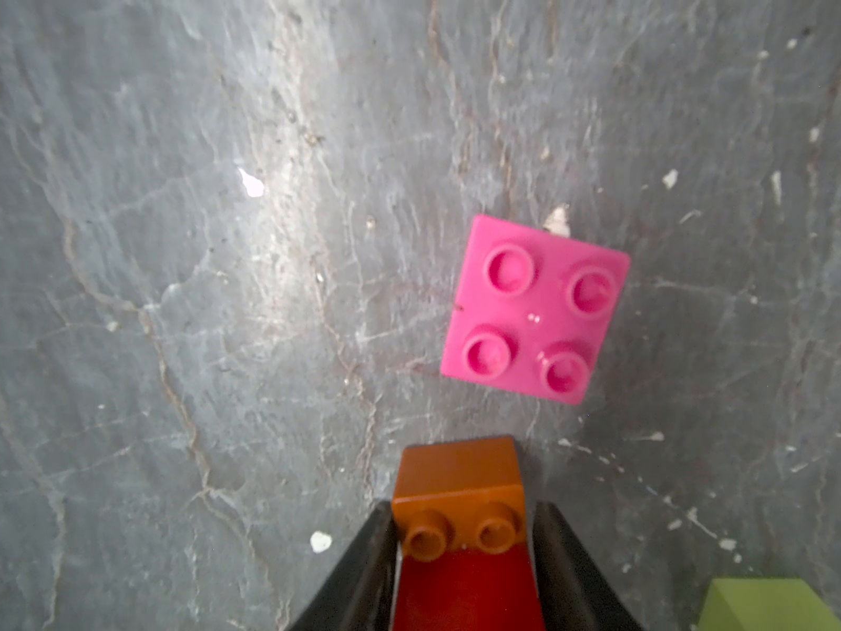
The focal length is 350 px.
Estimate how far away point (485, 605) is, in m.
0.07
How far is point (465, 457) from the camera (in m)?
0.09
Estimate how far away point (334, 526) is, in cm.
10.9
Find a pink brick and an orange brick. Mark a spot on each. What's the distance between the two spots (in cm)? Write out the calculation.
Pink brick: pixel (540, 285), depth ~ 7.0 cm
Orange brick: pixel (459, 489), depth ~ 8.3 cm
Offset across the image ~ 4.7 cm
Depth offset = 8.3 - 7.0 = 1.3 cm
Total distance = sqrt(offset across the image**2 + depth offset**2) = sqrt(4.7**2 + 1.3**2) = 4.9 cm
